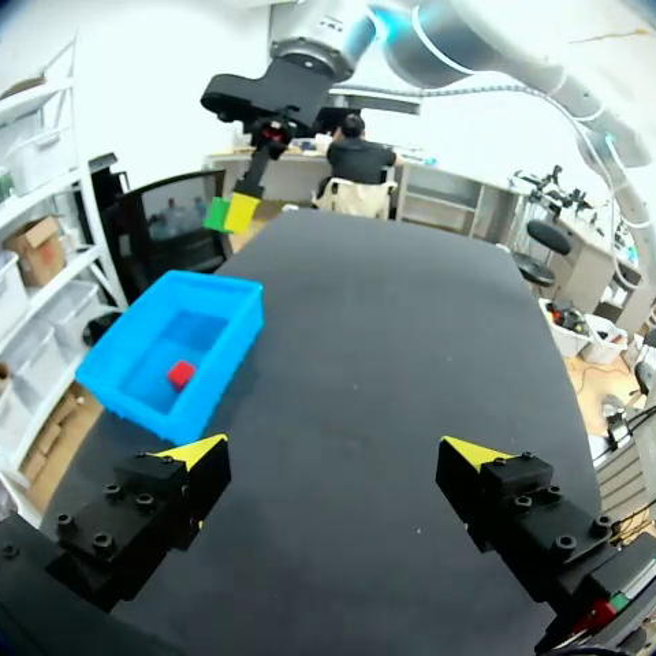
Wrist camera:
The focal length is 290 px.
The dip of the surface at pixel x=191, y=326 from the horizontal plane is 1°.
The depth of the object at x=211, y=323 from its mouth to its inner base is 69 mm.
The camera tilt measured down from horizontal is 41°.
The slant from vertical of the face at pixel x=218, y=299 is 1°.
